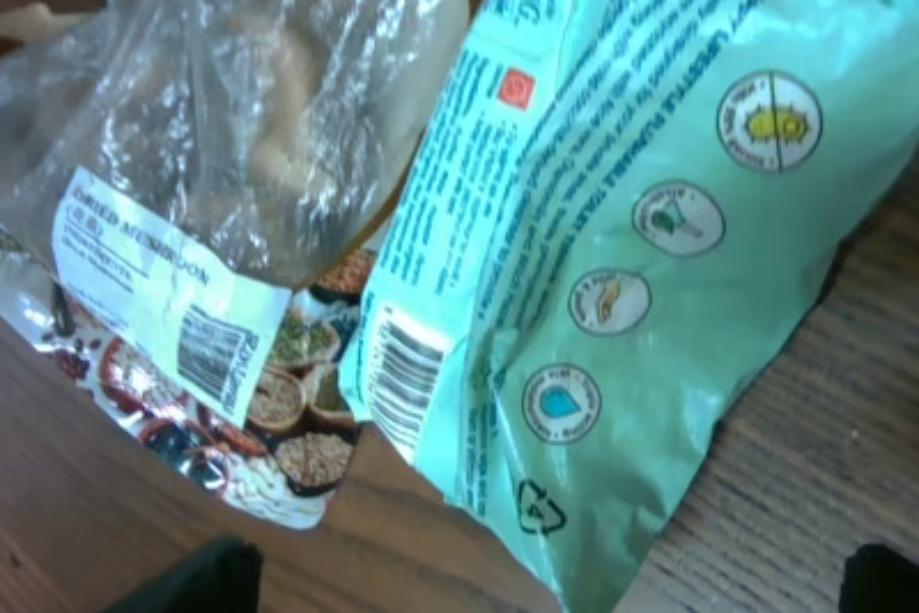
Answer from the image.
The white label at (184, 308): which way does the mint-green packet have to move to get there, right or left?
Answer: left
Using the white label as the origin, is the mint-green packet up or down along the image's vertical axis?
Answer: up
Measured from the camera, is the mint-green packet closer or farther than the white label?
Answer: closer
